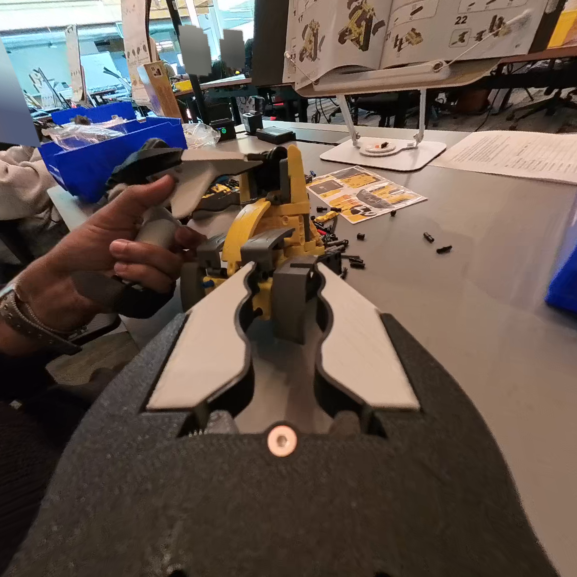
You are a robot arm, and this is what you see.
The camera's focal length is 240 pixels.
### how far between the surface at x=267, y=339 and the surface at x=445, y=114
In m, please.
4.295 m

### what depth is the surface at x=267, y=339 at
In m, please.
0.222 m

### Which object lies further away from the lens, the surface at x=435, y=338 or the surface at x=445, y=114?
the surface at x=445, y=114

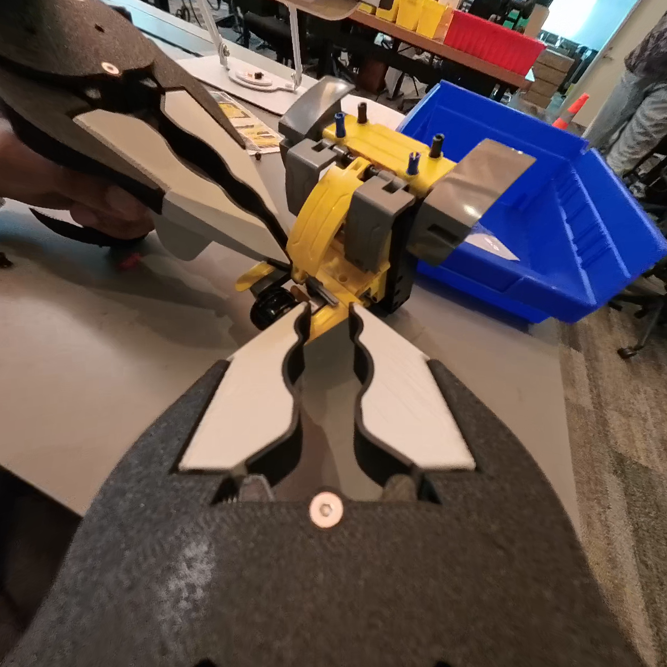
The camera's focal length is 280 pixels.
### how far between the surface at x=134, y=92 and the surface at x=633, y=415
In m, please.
1.885 m

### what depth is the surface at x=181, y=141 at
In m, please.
0.143 m

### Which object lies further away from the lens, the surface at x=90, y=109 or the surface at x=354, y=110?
the surface at x=354, y=110

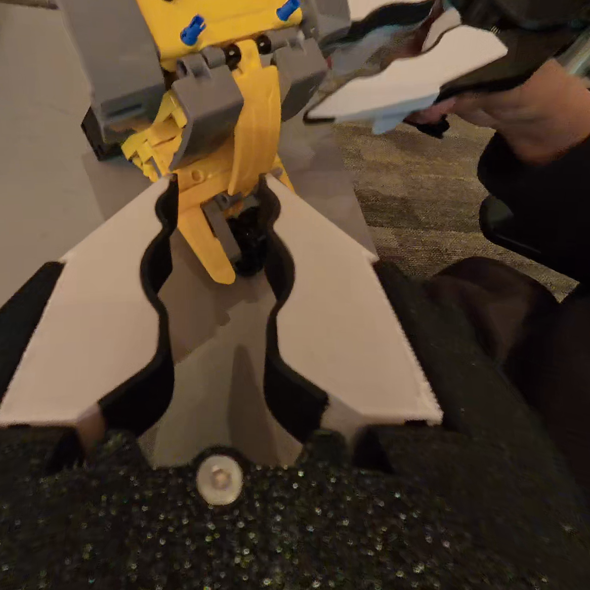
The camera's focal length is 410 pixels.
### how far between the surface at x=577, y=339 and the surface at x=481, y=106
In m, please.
0.152 m

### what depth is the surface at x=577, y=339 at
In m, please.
0.289 m

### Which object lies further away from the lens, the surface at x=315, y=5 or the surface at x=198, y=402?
the surface at x=198, y=402

